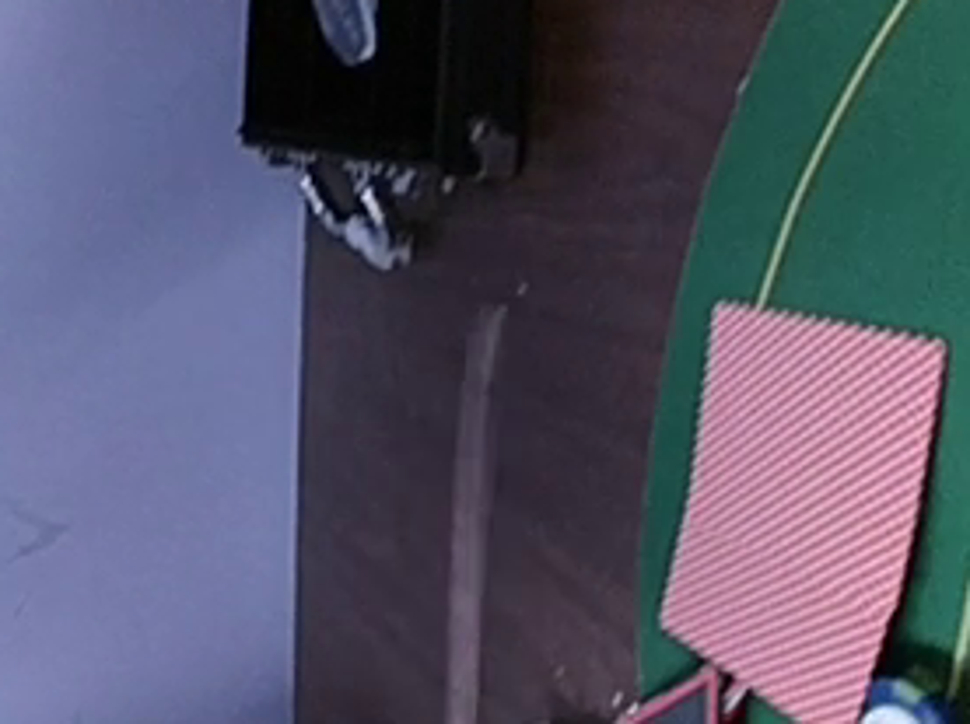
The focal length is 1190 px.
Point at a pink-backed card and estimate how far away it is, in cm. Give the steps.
Pixel: (817, 410)
Edge pixels: (766, 699), (832, 323)
Size in pixels = sqrt((832 - 766)**2 + (699 - 323)**2) = 382 px
Actual size ~ 9.6 cm
Distance = focal length * actual size / size in pixels = 1190 * 9.6 / 382 = 29.9 cm
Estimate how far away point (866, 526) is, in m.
0.262
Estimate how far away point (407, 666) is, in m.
0.561
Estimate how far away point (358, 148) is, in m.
0.494
